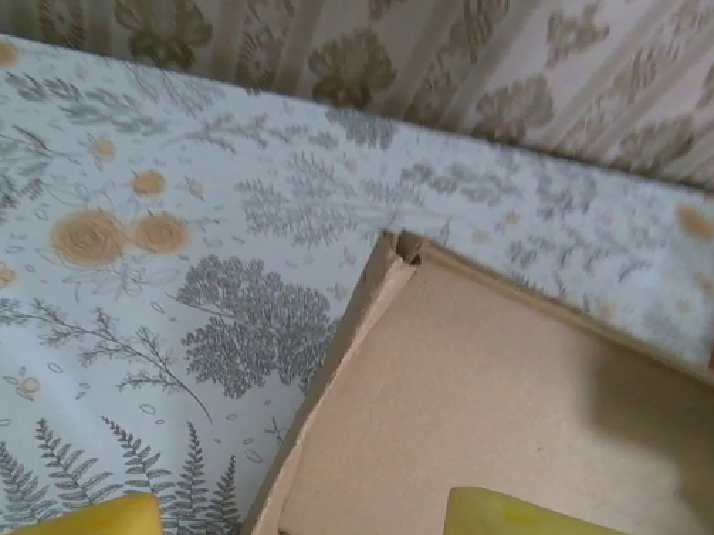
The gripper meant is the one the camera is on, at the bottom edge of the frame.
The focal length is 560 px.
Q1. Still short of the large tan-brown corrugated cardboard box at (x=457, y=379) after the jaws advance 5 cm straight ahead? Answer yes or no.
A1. yes

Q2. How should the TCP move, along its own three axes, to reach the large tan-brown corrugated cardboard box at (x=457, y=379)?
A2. Go 6.5 cm to the right, 5.2 cm down and 12.5 cm forward.

